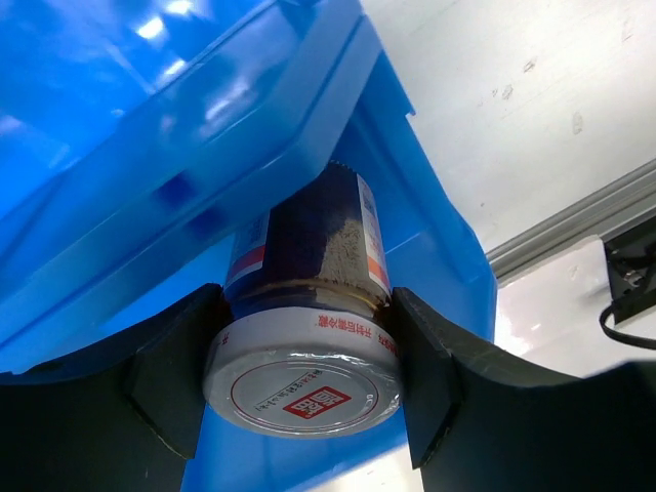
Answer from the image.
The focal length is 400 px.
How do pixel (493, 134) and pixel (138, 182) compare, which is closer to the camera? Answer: pixel (138, 182)
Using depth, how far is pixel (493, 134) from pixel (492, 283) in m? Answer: around 0.08 m
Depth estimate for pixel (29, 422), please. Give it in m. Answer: around 0.05 m
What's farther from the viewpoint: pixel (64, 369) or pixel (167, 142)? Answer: pixel (167, 142)
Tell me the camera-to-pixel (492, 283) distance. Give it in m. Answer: around 0.21 m
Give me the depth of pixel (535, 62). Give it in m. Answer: around 0.20 m
